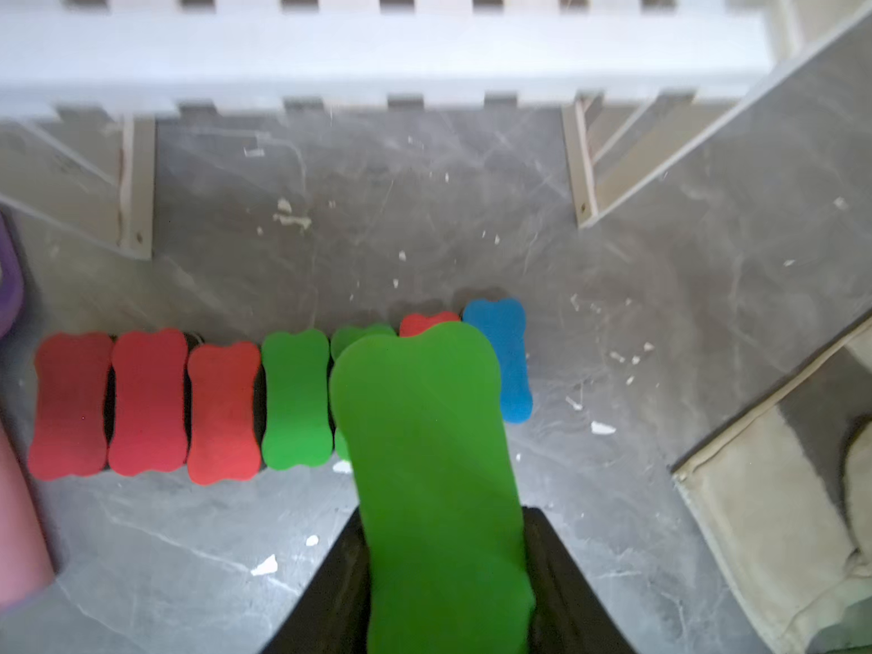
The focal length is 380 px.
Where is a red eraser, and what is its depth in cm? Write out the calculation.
Location: (223, 454)
Edges: (191, 414), (253, 413)
Span in the image = √((253 - 191)² + (414 - 413)²) = 62 px
Physical span ≈ 3.2 cm
Depth = focal length · physical span / span in the image = 380 · 3.2 / 62 = 19.6 cm
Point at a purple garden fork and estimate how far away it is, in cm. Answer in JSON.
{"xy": [2, 555], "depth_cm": 18.4}
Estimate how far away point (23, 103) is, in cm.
10.2
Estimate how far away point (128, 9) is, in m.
0.112
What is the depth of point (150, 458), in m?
0.198
